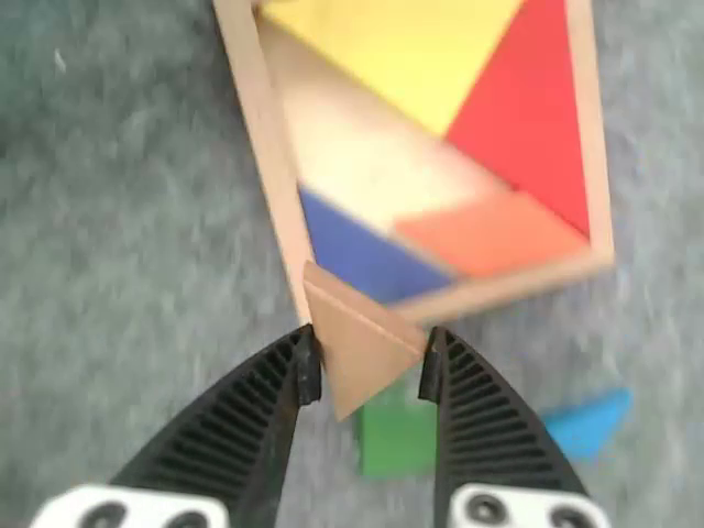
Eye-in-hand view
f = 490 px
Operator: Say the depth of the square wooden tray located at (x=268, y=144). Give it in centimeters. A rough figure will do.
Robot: 16
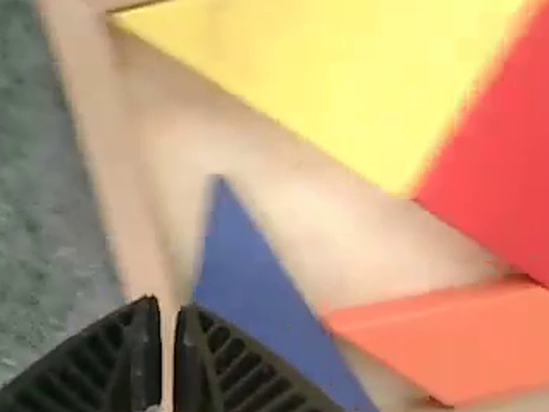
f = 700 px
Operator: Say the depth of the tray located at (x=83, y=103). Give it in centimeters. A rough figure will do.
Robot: 14
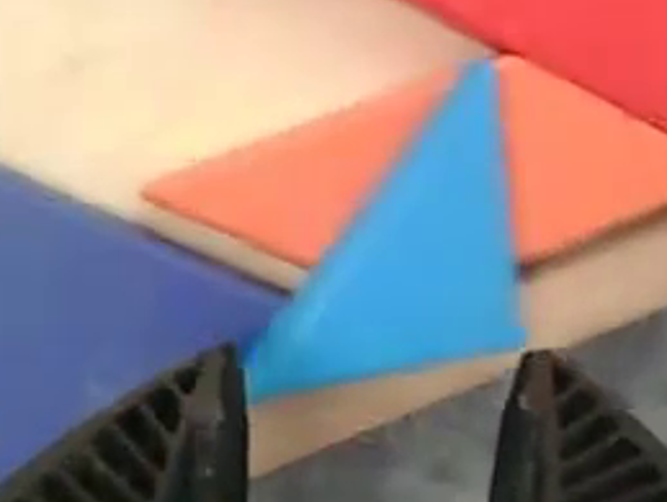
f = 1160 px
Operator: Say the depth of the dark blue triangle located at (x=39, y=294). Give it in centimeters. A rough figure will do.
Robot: 14
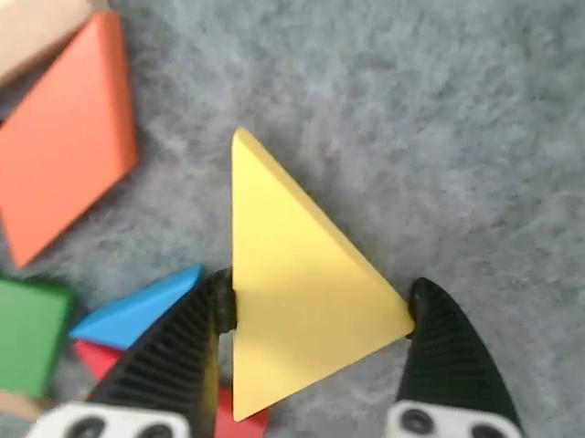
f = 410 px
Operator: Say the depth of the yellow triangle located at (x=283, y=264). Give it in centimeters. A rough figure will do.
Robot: 10
